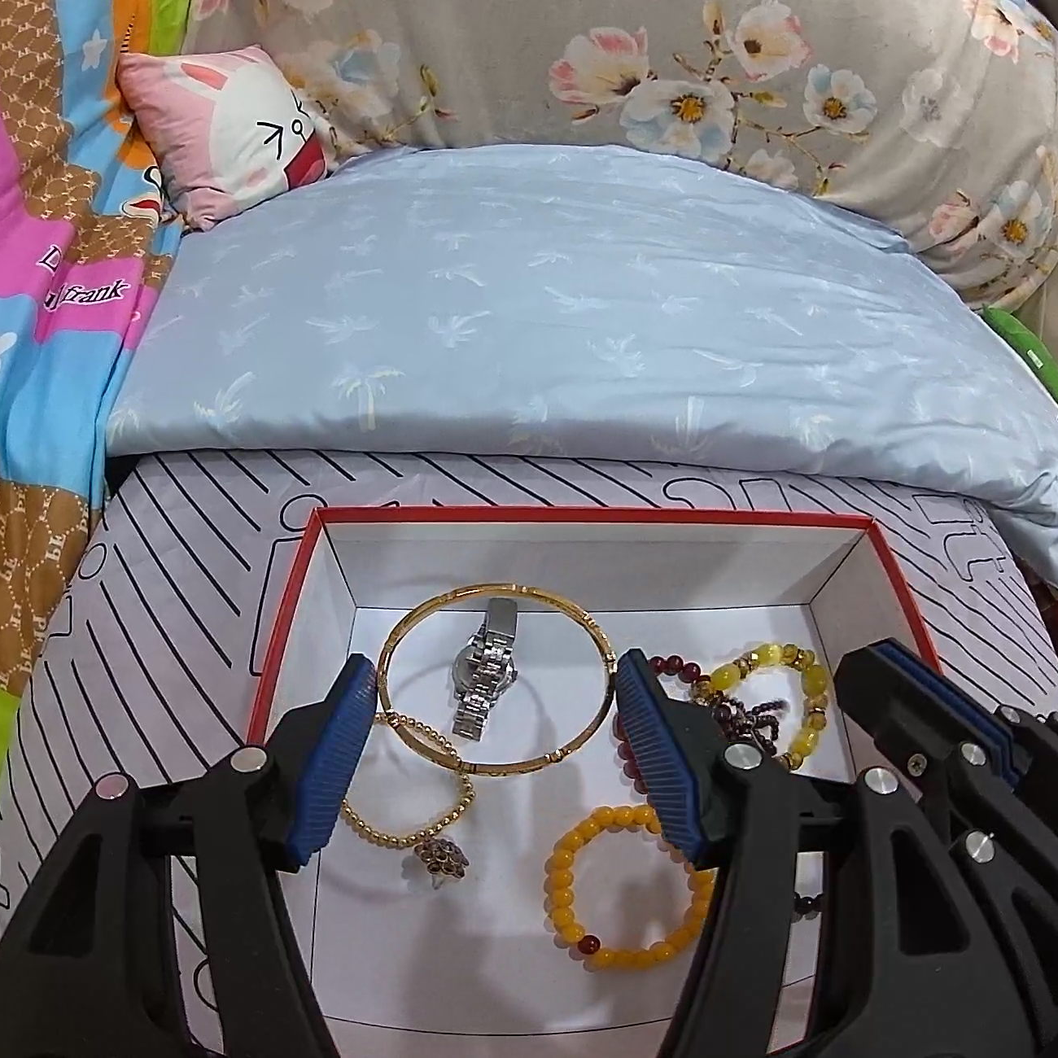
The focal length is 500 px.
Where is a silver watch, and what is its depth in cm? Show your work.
Position in the image: (484, 670)
Opposite edges: (454, 721), (516, 615)
Span in pixels = √((516 − 454)² + (721 − 615)²) = 123 px
Physical span ≈ 4.9 cm
Distance = focal length × physical span / span in pixels = 500 × 4.9 / 123 = 19.9 cm
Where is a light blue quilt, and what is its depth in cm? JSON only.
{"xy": [593, 303], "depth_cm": 33.4}
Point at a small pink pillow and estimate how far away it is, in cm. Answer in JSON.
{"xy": [231, 137], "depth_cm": 48.1}
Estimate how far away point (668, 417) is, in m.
0.25
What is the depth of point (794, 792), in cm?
6.1
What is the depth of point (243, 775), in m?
0.07
